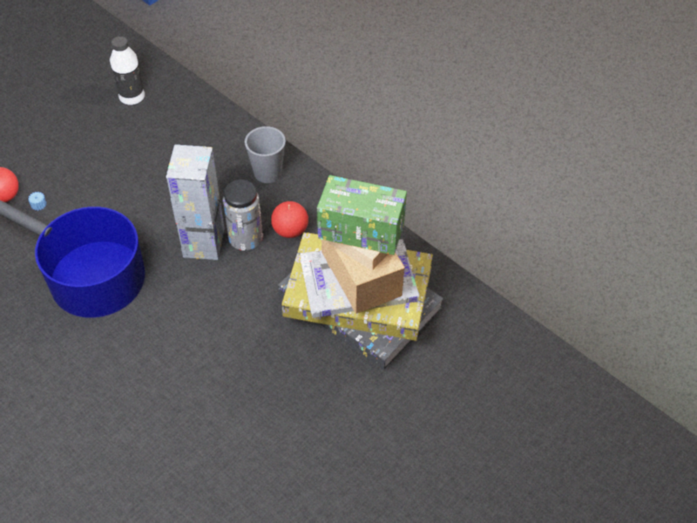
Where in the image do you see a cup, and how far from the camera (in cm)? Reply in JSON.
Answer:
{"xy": [266, 152], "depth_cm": 187.6}

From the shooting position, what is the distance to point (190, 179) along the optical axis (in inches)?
62.56

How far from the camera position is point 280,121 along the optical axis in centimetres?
288.2

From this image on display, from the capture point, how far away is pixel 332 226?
1.506 meters

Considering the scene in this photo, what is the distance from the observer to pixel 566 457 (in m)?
1.531

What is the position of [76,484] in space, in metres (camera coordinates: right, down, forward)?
(-0.414, 0.339, 1.499)

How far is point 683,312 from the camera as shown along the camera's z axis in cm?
248.5

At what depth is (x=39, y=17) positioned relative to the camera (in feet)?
7.061

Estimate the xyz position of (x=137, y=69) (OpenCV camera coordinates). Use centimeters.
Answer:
(-41.7, -37.9, 194.3)

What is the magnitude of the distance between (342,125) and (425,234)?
0.462 meters

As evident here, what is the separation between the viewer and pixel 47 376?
1.612 meters

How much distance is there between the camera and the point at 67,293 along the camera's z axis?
1.626m

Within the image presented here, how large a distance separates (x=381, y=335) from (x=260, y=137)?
471mm

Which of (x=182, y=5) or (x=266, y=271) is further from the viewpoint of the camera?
(x=182, y=5)

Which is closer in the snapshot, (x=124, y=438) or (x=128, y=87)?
(x=124, y=438)

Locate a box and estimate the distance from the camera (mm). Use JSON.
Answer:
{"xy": [362, 214], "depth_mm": 1471}

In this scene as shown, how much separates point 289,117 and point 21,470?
1.603 metres

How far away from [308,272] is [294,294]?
4.3 cm

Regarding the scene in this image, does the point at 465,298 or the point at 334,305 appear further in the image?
the point at 465,298
